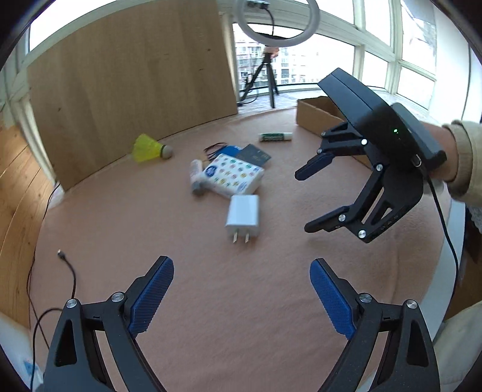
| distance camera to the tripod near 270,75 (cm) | 48 |
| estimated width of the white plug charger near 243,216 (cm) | 4 |
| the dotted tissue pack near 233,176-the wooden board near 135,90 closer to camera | dotted tissue pack |
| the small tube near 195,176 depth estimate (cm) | 27 |
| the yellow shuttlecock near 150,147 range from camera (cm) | 33 |
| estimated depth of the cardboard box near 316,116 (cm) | 34 |
